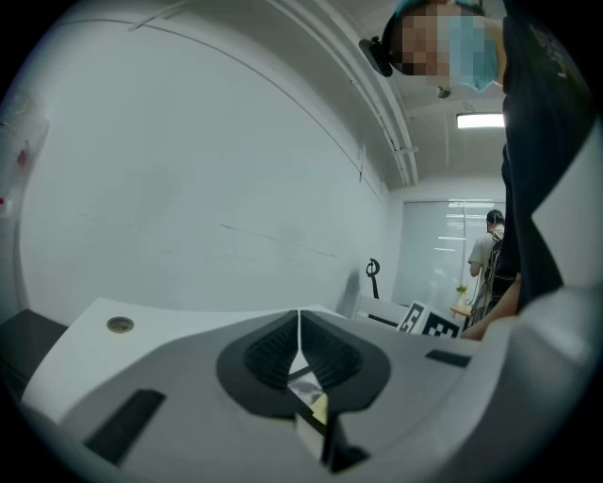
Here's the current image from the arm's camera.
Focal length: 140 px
- Do you think pixel x=267, y=206 or pixel x=324, y=211 is closer to the camera?
- pixel x=267, y=206
- Compare the depth of pixel x=401, y=292 and pixel x=270, y=126. Which is farther?
- pixel x=401, y=292
- What's the depth to pixel x=313, y=235?
- roughly 1.081 m
- Determine whether pixel x=244, y=228 or pixel x=304, y=126 is closer to the camera.
- pixel x=244, y=228
- Not the pixel distance, the real one: how far is pixel x=304, y=126 from pixel x=244, y=228?
- roughly 0.943 m
- Distance between pixel x=313, y=235 and pixel x=324, y=211 please
- roughly 0.237 m
- How much is the distance from pixel x=401, y=292 to pixel x=267, y=206?
- roughly 2.474 m
